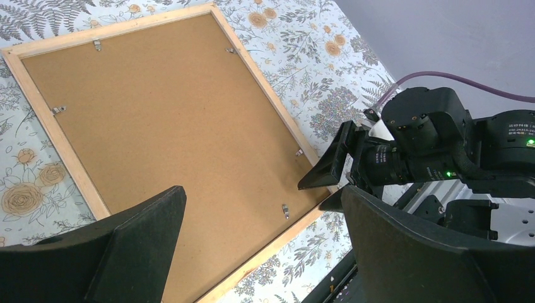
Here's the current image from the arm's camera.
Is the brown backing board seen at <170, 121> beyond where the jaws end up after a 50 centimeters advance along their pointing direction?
No
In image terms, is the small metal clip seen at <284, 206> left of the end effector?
No
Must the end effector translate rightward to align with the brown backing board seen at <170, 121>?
No
